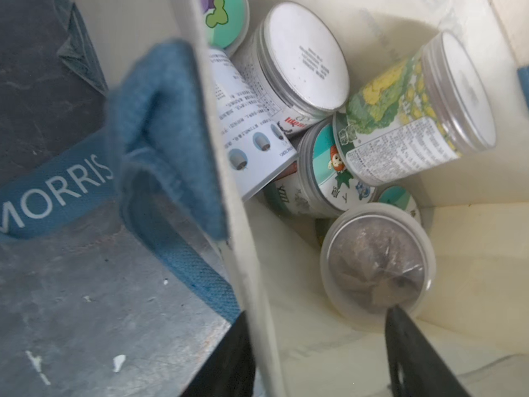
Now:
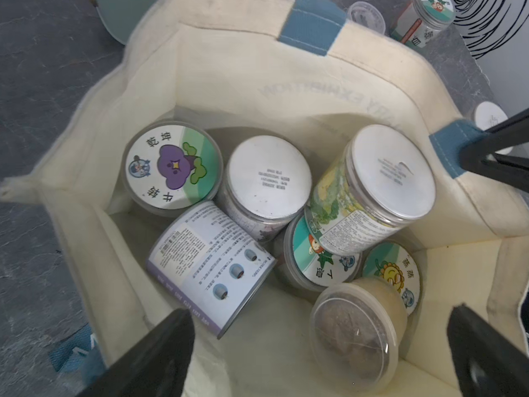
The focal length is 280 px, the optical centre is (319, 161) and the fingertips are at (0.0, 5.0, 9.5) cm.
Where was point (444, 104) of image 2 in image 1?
out of view
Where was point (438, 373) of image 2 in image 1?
[453, 325]
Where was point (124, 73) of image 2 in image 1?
out of view
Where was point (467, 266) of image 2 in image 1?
[503, 224]
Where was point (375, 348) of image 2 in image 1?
[413, 280]
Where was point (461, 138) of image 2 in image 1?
out of view
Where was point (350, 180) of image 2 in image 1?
[432, 77]
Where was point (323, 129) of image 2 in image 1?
[374, 34]
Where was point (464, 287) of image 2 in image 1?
[498, 242]
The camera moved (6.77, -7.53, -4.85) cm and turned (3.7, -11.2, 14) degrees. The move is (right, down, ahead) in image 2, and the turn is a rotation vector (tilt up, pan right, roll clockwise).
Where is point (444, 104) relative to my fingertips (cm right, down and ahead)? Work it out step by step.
In image 1: out of view, so can't triangulate
Depth ≈ 21.5 cm
Right of the camera ≈ 9.6 cm
Down from the camera ≈ -4.2 cm
Offset = (right, down, depth) - fingertips = (9.6, -4.2, 21.5) - (0.0, 5.0, 9.5) = (9.6, -9.2, 12.0) cm
Between the fingers? no
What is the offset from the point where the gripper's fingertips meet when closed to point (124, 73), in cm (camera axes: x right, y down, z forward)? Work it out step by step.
In image 1: out of view, so can't triangulate
Depth ≈ 16.0 cm
Right of the camera ≈ -11.2 cm
Down from the camera ≈ -4.8 cm
Offset = (right, down, depth) - fingertips = (-11.2, -4.8, 16.0) - (0.0, 5.0, 9.5) = (-11.2, -9.8, 6.5) cm
Between the fingers? no
